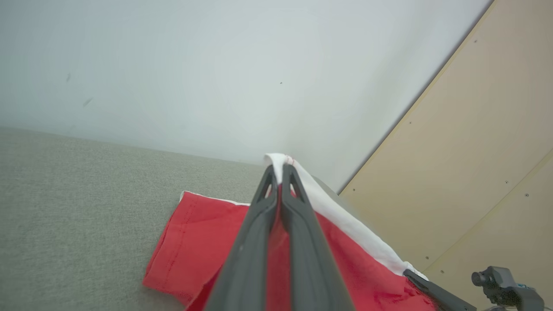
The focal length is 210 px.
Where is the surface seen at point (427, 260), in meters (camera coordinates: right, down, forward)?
(0.616, 0.391, 0.836)

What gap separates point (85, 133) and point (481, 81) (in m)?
1.162

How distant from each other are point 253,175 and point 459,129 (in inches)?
31.99

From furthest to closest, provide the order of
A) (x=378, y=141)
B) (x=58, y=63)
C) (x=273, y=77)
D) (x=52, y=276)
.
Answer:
(x=378, y=141), (x=273, y=77), (x=58, y=63), (x=52, y=276)

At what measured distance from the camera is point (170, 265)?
200mm

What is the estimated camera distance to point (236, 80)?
0.475 m

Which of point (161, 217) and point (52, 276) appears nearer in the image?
point (52, 276)

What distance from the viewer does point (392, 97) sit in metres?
0.794

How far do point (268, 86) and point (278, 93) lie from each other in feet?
0.112

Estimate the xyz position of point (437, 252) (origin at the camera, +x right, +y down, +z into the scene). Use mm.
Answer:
(642, 348, 816)

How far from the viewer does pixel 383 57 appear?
643 mm

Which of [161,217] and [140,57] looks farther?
[140,57]

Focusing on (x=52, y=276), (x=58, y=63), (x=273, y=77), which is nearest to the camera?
(x=52, y=276)

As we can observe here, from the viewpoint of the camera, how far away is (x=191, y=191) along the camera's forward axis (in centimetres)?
31.0

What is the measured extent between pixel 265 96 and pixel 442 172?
2.493 feet

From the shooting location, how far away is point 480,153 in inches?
29.24

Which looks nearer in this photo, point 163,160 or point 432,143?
point 163,160

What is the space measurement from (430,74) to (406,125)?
0.222 metres

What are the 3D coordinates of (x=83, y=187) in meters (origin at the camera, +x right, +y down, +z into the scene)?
(-0.200, 0.023, 0.211)

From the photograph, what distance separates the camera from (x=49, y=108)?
319mm

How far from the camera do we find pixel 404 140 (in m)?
0.875

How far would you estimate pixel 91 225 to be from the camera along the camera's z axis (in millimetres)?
187

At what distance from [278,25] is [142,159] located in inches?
14.93
